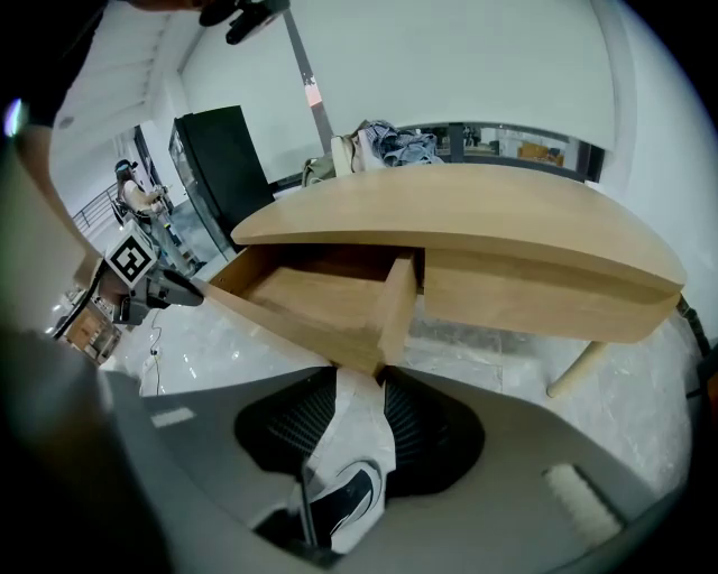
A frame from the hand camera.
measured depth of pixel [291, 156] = 107.7 cm.
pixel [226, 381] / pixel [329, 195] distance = 77.3 cm.
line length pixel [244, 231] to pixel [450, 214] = 33.6 cm.
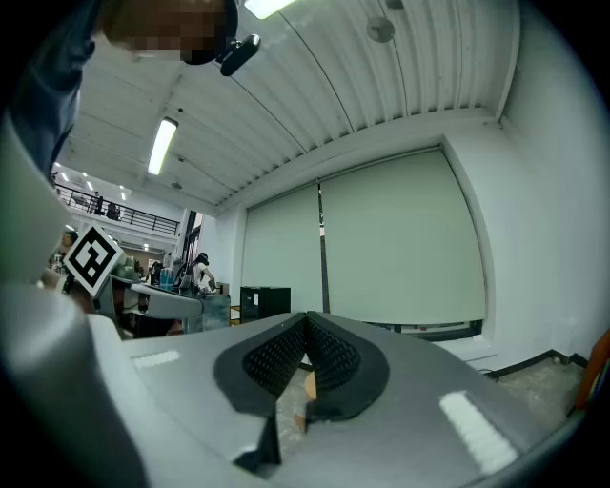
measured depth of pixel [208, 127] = 127.0 cm.
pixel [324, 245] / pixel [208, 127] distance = 210.1 cm.
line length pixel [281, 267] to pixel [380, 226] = 143.8 cm.
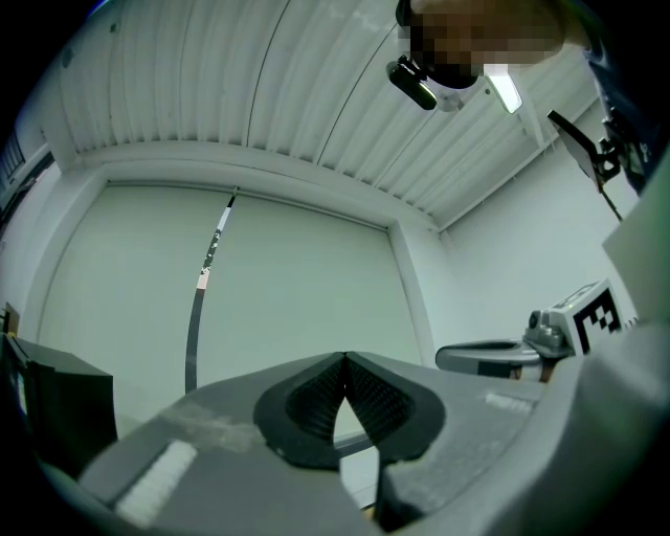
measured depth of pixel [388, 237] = 180.1 cm.
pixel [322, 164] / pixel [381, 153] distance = 59.3 cm.
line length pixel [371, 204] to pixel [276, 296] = 126.7 cm.
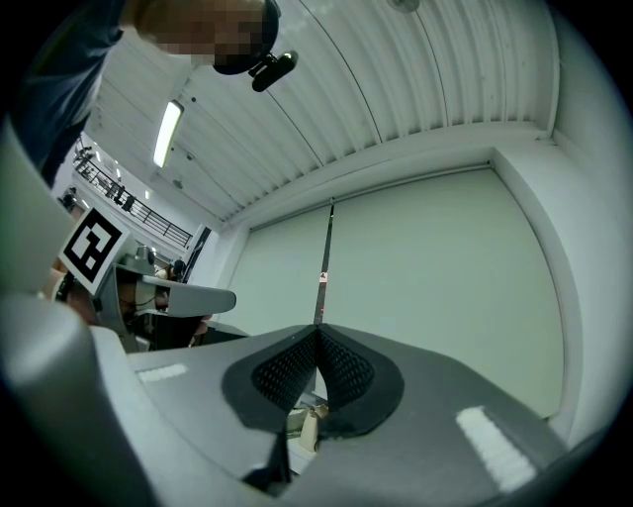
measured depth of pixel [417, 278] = 86.4 cm.
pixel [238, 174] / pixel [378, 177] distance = 185.0 cm.
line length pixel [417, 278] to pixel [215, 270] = 275.5 cm.
